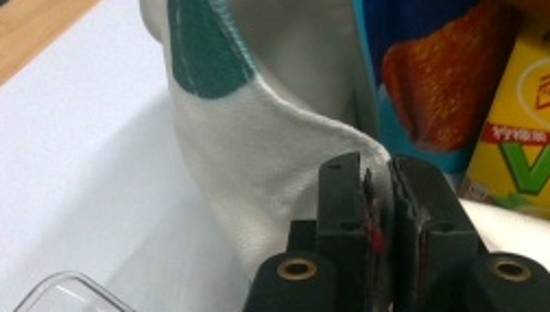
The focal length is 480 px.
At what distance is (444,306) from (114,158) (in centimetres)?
22.3

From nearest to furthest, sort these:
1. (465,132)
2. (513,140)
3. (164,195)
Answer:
(513,140) → (465,132) → (164,195)

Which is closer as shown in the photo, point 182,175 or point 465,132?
point 465,132

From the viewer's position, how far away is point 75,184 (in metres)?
0.262

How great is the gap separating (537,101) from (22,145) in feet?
0.863

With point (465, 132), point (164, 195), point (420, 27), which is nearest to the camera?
point (420, 27)

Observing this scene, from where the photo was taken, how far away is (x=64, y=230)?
24.9cm

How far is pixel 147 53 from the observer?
30.3 cm

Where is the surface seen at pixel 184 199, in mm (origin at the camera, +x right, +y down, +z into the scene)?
(-45, 22, 246)

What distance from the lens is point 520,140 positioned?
0.514ft

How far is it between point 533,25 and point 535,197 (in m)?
0.075

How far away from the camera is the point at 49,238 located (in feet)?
0.814

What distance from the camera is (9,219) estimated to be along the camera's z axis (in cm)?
25.8

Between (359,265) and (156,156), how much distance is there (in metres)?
0.202

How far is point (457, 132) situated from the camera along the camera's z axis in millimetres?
189

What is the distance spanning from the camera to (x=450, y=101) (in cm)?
17.2

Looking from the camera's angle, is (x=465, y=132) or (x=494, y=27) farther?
(x=465, y=132)

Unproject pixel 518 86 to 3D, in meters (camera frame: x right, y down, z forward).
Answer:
(0.074, -0.022, 0.139)

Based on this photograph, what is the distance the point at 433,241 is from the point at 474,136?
0.132 meters

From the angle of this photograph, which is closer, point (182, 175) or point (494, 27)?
point (494, 27)

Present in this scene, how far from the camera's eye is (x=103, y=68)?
302 millimetres

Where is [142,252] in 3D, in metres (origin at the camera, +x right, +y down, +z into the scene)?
(-0.063, 0.047, 0.235)

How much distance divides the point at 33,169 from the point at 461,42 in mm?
230
